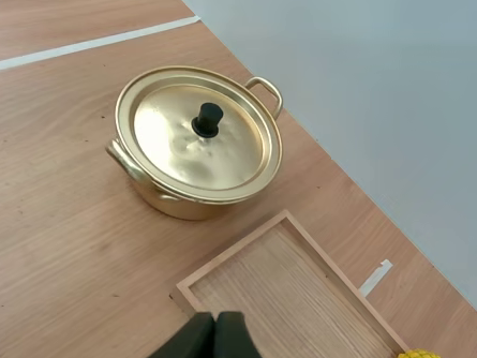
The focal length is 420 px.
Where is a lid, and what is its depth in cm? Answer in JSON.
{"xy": [199, 133], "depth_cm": 40.3}
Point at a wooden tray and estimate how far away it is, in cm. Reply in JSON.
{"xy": [328, 345], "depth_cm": 42.0}
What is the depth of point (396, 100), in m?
0.482
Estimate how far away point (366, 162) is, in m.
0.550
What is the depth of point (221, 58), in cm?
59.9
